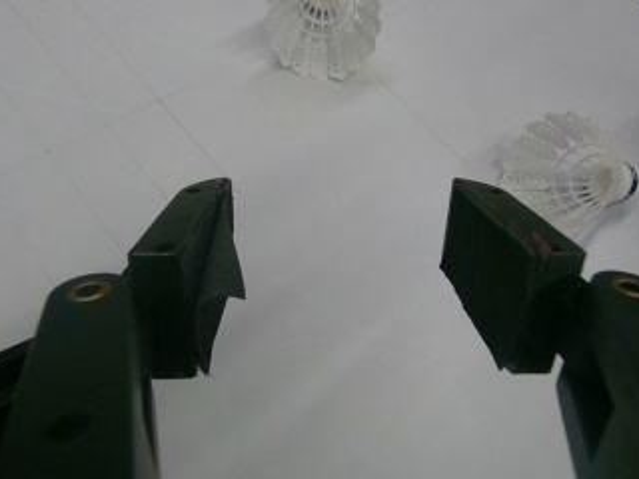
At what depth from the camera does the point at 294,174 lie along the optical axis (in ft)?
0.754

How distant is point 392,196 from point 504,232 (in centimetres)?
15.1

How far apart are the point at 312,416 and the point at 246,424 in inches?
1.07

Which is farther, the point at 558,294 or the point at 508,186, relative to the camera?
the point at 508,186

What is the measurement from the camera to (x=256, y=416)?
0.177 meters

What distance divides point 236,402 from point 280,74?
183mm

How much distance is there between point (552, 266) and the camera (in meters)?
0.077

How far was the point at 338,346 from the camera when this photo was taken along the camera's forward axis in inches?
7.71

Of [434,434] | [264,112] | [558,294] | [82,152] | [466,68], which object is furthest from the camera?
[466,68]

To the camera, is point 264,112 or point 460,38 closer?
point 264,112

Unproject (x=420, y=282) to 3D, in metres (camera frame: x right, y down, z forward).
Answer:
(0.051, 0.022, 0.218)

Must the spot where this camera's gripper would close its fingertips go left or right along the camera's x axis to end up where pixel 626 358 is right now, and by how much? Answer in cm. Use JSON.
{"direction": "right", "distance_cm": 3.8}

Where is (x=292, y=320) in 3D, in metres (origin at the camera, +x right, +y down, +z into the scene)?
(-0.012, 0.037, 0.196)

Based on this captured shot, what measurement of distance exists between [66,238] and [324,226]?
0.388 feet

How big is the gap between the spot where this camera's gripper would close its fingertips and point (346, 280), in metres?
0.105

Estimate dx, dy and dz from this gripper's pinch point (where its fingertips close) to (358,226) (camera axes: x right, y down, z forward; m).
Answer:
(0.015, -0.002, 0.117)

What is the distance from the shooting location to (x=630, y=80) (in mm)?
321

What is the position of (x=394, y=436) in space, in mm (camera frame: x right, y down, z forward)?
(32, 84, 184)

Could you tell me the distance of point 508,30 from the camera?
12.55 inches

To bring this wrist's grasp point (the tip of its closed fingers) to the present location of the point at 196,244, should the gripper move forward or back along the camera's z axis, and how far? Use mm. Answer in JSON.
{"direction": "back", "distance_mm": 22}

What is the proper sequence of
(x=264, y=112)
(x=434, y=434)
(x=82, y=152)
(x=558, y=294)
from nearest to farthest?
(x=558, y=294) → (x=434, y=434) → (x=82, y=152) → (x=264, y=112)

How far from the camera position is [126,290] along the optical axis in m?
0.075

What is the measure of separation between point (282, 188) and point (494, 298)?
0.490 feet

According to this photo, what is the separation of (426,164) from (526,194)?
62 mm

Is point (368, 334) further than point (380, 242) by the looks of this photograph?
No

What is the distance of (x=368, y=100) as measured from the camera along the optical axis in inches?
10.30

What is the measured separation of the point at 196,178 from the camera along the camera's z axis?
0.711ft
